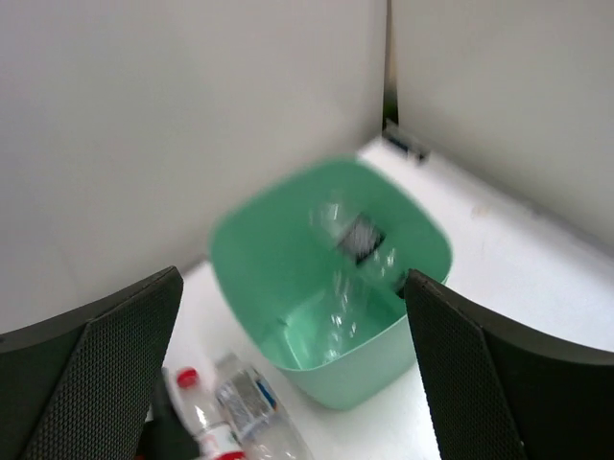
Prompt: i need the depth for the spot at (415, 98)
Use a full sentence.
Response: The spot at (415, 98) appears at a camera distance of 72.5 centimetres.

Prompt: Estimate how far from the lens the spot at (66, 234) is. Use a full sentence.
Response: The spot at (66, 234) has a depth from the camera of 56.3 centimetres.

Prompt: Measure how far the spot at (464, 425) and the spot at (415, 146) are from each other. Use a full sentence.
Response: The distance separating the spot at (464, 425) and the spot at (415, 146) is roughly 74.0 centimetres.

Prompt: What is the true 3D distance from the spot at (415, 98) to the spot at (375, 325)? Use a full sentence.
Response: Taking depth into account, the spot at (415, 98) and the spot at (375, 325) are 44.6 centimetres apart.

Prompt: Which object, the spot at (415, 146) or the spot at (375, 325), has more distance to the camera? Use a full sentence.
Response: Ranking the spot at (415, 146) and the spot at (375, 325) by depth, the farther comes out as the spot at (415, 146).

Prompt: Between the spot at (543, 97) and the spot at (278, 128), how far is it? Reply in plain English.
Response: Straight-line distance, the spot at (278, 128) to the spot at (543, 97): 41.3 centimetres.

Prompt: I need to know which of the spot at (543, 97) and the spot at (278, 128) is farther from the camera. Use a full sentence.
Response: Looking at the spot at (543, 97) and the spot at (278, 128), the one further back is the spot at (278, 128).

